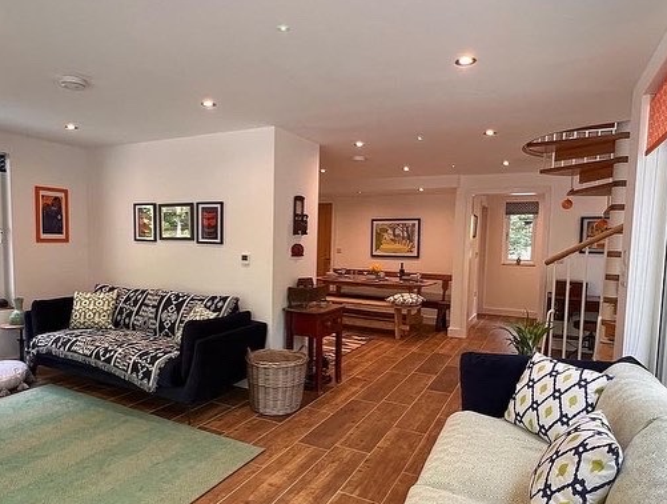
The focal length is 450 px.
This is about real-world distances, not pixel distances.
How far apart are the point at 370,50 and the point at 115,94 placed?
1.94 meters

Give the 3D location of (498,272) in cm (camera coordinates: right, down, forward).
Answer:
(313, 42, 886)

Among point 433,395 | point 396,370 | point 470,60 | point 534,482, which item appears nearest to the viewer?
point 534,482

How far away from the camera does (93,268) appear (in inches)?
214

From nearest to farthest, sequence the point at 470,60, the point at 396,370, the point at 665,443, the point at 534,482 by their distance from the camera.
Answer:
the point at 665,443
the point at 534,482
the point at 470,60
the point at 396,370

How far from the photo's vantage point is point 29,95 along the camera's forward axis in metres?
3.31

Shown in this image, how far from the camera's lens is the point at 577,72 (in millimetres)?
2895

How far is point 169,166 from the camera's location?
486 centimetres

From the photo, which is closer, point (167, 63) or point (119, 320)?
point (167, 63)

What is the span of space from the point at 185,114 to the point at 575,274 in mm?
5894

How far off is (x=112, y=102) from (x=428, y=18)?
251cm

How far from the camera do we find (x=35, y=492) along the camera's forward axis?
2.34 meters

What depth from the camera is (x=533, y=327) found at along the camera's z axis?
3.94 m

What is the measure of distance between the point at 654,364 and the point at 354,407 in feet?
7.22

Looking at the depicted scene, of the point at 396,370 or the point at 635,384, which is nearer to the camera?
the point at 635,384

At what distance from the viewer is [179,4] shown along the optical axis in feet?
6.69

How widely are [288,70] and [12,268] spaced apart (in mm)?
3805

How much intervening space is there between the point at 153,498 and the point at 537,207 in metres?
7.91

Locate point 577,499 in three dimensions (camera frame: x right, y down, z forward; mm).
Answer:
(764, 783, 1438)

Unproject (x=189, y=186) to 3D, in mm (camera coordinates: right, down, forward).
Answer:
(-1533, -685, 4750)

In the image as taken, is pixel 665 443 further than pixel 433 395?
No

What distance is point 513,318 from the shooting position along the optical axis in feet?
28.2

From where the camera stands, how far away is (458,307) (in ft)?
22.9
